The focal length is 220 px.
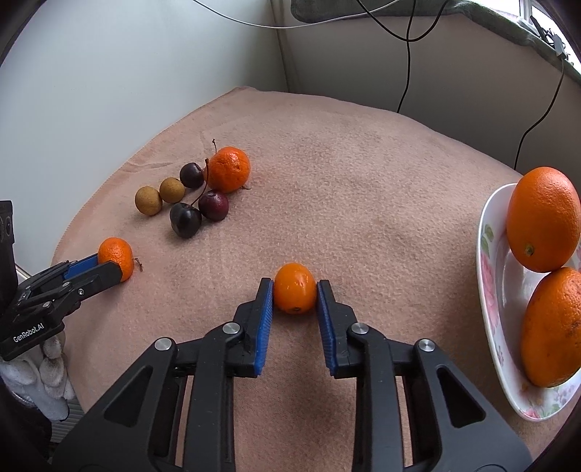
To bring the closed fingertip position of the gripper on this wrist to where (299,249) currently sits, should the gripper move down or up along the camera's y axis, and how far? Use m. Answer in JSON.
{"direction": "up", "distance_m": 0.024}

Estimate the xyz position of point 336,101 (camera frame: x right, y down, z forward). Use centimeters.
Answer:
(5.8, -16.7, 25.6)

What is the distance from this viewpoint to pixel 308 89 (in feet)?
1.365

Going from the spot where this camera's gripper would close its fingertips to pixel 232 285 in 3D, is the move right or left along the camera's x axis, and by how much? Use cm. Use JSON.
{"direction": "left", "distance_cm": 3.8}

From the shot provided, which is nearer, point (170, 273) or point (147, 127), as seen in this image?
point (170, 273)

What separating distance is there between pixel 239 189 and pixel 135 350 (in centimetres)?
15.5

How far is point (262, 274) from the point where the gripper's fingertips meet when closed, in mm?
22

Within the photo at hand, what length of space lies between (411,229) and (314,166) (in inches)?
3.79

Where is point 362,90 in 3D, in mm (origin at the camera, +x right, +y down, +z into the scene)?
(130, -256, 341)

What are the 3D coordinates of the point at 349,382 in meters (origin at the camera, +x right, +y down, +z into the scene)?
(0.029, 0.077, 0.091)

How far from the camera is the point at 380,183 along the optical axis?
0.166m

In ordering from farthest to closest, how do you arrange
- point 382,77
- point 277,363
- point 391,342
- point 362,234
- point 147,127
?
point 382,77, point 147,127, point 362,234, point 277,363, point 391,342

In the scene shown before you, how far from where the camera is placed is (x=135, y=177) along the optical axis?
0.233 meters

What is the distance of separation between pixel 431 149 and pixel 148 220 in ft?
0.937

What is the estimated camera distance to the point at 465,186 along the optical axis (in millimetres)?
151

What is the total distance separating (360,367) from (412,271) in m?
0.079

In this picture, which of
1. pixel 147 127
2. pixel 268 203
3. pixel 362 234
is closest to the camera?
pixel 362 234

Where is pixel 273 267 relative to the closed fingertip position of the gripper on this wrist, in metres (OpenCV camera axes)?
(-0.013, -0.013, 0.009)

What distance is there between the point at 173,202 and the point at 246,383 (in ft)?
0.535

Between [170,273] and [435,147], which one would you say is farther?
[435,147]

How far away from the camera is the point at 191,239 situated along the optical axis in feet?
0.531

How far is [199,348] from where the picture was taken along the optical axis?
0.231ft

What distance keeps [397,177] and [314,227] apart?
3.31 inches

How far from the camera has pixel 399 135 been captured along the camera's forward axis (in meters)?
0.197

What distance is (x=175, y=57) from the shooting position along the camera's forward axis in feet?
0.728

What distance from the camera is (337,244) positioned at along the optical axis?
5.55 inches

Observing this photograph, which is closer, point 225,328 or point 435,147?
point 225,328
